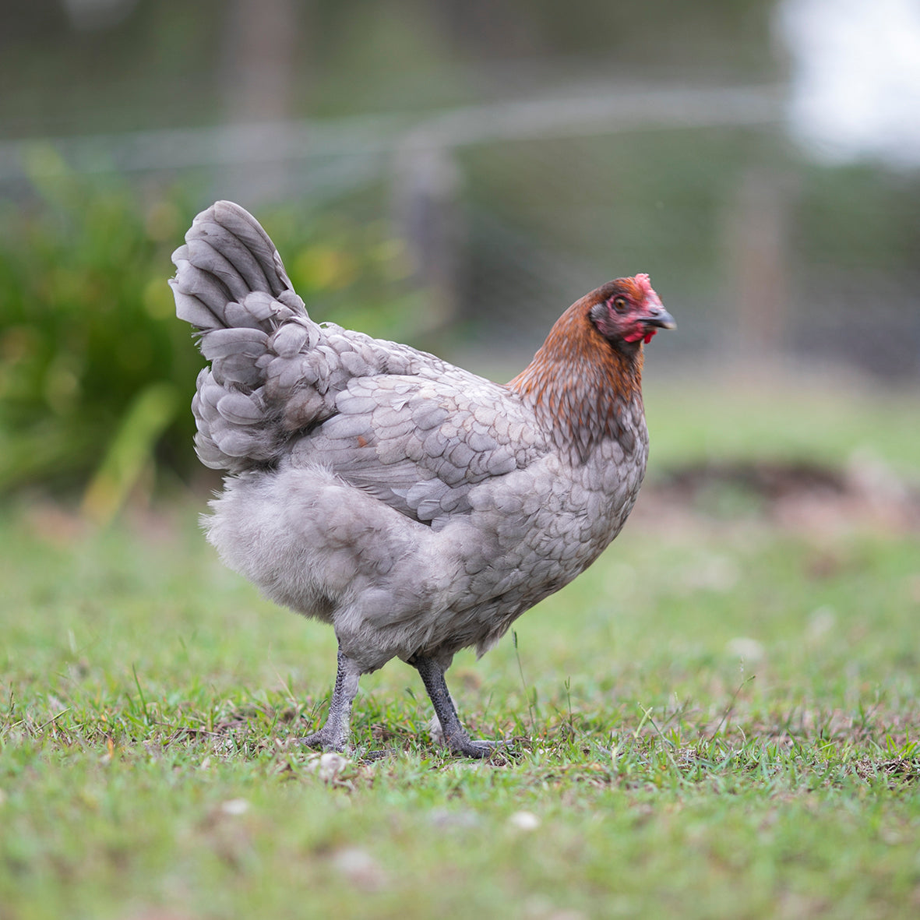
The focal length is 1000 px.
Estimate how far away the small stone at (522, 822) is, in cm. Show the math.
Endpoints: (510, 816), (540, 824)
True size ≈ 6.9 cm
Size in pixels = √((540 − 510)² + (824 − 816)²) = 31 px
Distance from the camera = focal length × true size / size in pixels = 1000 × 6.9 / 31 = 222.6 cm
